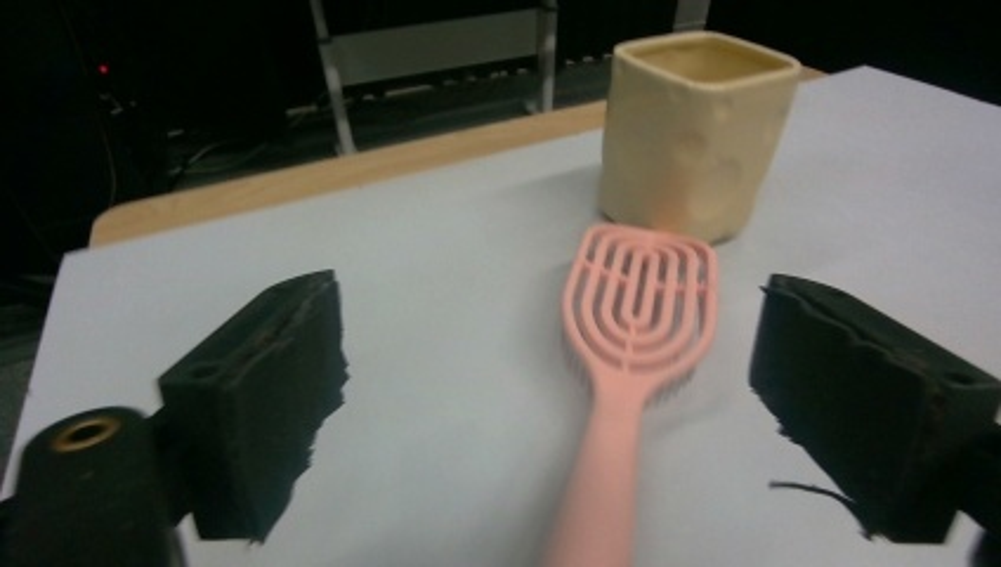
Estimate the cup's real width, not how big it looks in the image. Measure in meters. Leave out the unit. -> 0.096
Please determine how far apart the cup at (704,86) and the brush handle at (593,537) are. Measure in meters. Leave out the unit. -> 0.214
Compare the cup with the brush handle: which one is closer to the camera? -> brush handle
